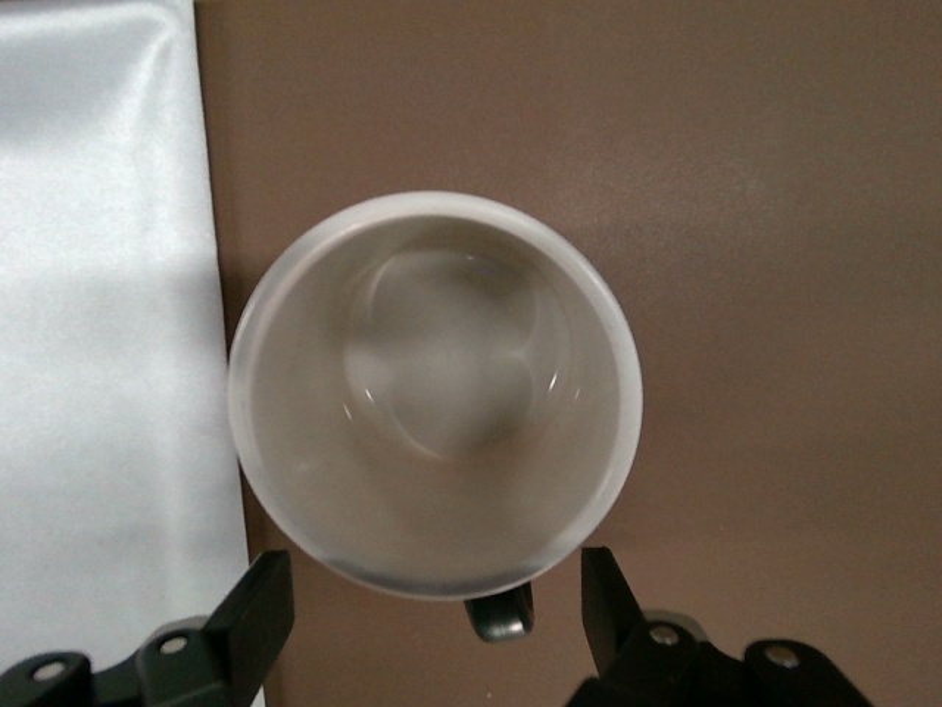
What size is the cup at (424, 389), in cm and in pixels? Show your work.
Actual span ~ 9.4 cm
Opposite edges: (249, 302), (620, 487)
Span in the image = sqrt((620 - 249)**2 + (487 - 302)**2) = 415 px
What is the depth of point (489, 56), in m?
0.194
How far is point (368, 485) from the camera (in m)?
0.175
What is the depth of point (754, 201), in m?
0.197
